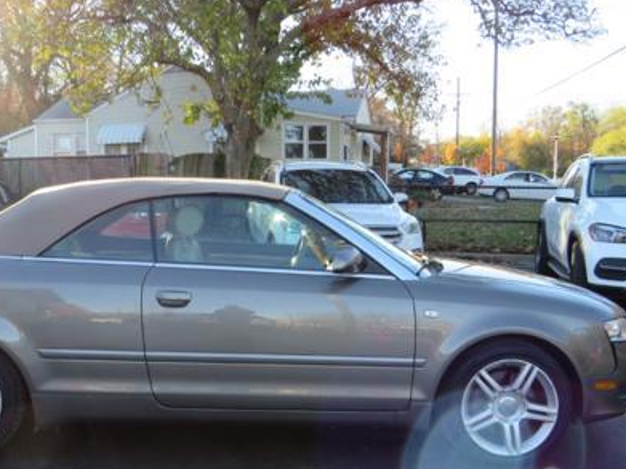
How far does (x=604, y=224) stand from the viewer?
24.9 feet

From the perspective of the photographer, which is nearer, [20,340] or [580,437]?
[20,340]

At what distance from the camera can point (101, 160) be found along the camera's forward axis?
16.8m

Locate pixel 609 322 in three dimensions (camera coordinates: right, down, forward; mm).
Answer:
(1606, 482, 3962)

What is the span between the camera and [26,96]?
38.2 meters

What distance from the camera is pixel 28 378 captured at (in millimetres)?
3524

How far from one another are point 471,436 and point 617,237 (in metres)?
4.37

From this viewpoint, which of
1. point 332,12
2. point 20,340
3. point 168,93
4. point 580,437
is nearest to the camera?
point 20,340

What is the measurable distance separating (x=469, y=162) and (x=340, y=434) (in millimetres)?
79341

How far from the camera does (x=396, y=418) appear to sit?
374 cm

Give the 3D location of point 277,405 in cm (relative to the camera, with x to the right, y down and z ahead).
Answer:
(-19, 90, 365)

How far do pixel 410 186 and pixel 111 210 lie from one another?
31244 millimetres

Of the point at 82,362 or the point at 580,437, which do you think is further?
the point at 580,437

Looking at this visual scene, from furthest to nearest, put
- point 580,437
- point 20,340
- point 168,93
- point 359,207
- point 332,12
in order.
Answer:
point 168,93, point 332,12, point 359,207, point 580,437, point 20,340

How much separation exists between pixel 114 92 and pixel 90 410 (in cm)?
1285

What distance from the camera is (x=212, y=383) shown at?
3.60 m

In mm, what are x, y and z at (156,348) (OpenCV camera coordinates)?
(-811, 588, 3539)

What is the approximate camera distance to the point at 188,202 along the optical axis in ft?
12.6

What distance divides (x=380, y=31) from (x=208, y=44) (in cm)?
487

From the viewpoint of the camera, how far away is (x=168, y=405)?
3.61m

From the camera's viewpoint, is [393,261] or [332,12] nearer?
[393,261]

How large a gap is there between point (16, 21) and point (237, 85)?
5.25m

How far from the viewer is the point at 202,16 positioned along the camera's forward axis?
41.9 ft
